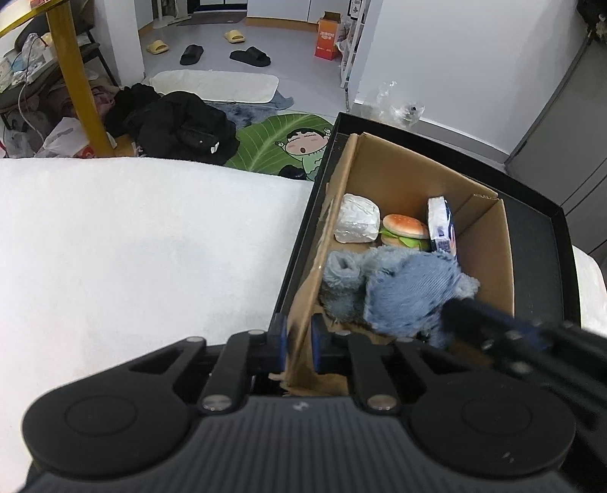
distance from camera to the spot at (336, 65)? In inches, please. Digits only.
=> 51.8
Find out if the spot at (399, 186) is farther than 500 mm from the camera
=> No.
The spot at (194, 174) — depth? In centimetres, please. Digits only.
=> 28.3
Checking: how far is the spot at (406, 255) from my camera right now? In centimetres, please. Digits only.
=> 17.7
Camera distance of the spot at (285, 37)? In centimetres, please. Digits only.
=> 145.5
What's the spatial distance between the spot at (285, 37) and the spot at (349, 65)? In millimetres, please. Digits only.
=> 749
